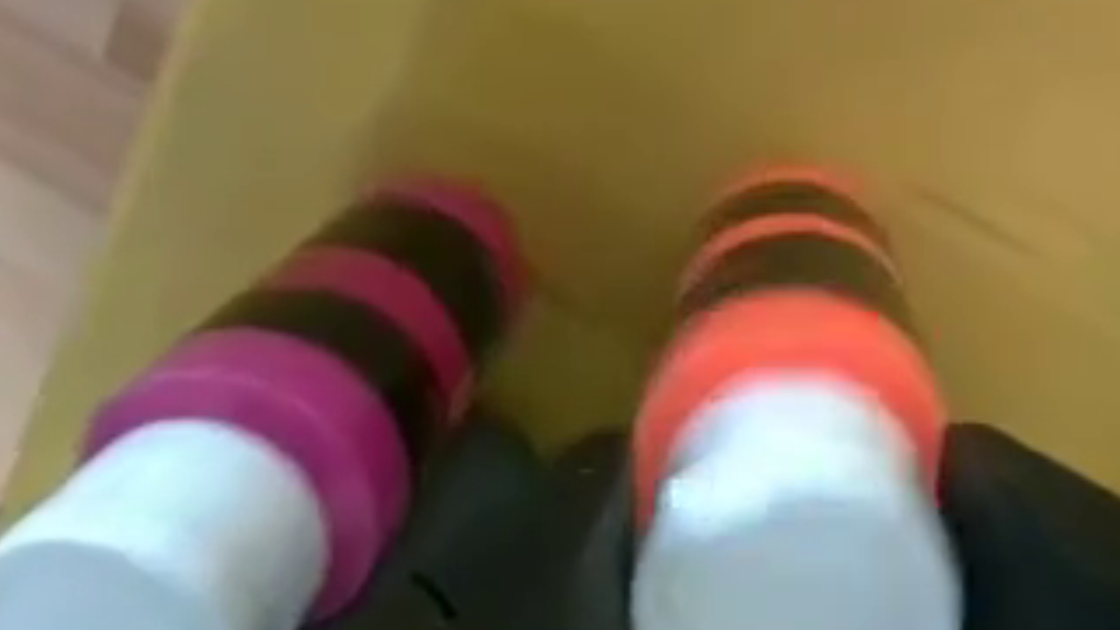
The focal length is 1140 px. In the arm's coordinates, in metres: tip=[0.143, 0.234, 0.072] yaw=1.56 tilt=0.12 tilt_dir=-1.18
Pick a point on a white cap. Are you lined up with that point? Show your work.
White cap: pixel (145, 582)
Where the gripper would land: (813, 481)
Offset right in the picture ≈ -0.057 m
Offset up in the picture ≈ -0.003 m
Picture right, in the arm's axes = (cos(yaw), sin(yaw)) = (cos(1.56), sin(1.56)) = (0.011, 1.000)
Picture up, in the arm's axes = (-sin(yaw), cos(yaw)) = (-1.000, 0.011)
Move = offset right × picture right + offset up × picture up = -0.057 × (0.011, 1.000) + (-0.003) × (-1.000, 0.011) = (0.002, -0.057) m
Goal = tip + move = (0.143, 0.234) + (0.002, -0.057) = (0.145, 0.177) m
Length of the move = √(0.002² + (-0.057)²) = 0.057 m
Lined up (within 0.02 m)? 0.057 ≥ 0.02, so no
